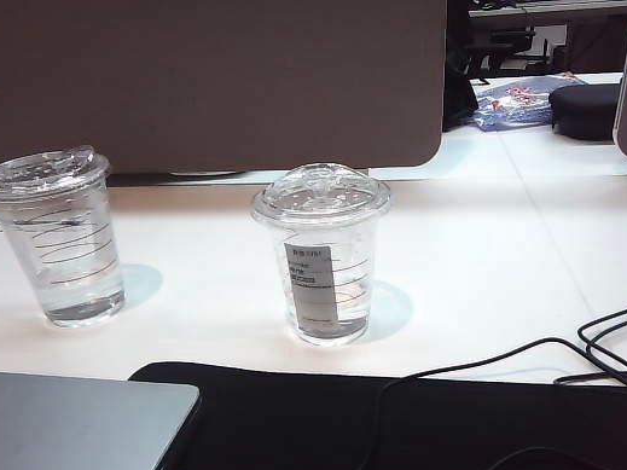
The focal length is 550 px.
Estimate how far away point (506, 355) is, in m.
0.377
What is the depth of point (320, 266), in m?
0.359
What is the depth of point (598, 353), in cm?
37.3
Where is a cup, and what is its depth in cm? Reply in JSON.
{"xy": [321, 210], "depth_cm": 34.4}
